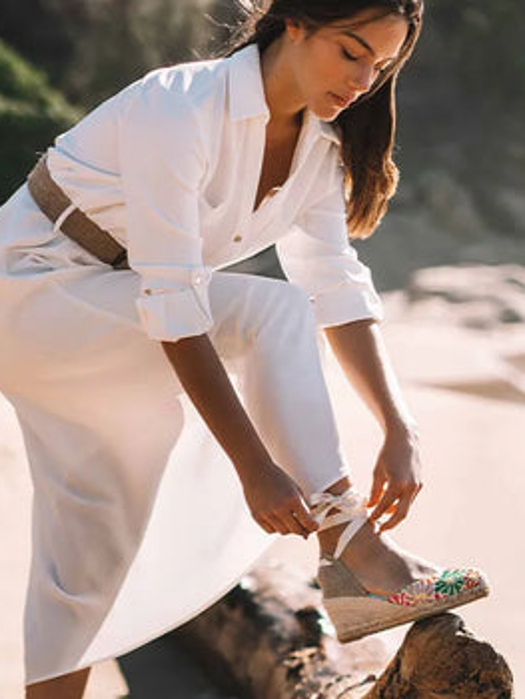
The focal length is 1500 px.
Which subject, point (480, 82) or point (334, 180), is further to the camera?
point (480, 82)

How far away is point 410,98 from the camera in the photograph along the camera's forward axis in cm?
1921

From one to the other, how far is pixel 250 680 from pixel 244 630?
0.48 feet

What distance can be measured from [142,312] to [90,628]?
65cm

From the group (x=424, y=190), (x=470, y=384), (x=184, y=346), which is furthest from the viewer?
(x=424, y=190)

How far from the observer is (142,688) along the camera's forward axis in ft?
13.4

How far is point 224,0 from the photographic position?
688 inches

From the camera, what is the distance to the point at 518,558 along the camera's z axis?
5410mm

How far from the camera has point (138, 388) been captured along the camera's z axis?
9.21 ft

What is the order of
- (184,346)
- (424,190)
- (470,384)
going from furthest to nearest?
1. (424,190)
2. (470,384)
3. (184,346)

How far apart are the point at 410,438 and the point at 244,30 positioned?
832 mm

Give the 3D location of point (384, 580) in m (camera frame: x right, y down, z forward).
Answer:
(0.21, 0.40, 2.62)

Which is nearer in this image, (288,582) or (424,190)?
(288,582)

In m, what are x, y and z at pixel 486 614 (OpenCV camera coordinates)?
(0.72, 0.85, 4.79)

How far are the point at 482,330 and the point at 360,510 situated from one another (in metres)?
9.51

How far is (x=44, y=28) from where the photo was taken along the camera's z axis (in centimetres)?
1843

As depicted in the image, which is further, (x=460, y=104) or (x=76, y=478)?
(x=460, y=104)

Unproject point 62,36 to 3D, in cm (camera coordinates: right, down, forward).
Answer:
(-242, -379, 1831)

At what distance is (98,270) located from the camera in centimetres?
280

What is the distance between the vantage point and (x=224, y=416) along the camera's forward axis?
2581mm

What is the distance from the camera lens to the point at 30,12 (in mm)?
18531

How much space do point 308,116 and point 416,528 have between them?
3.09m

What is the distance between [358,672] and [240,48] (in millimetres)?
1471
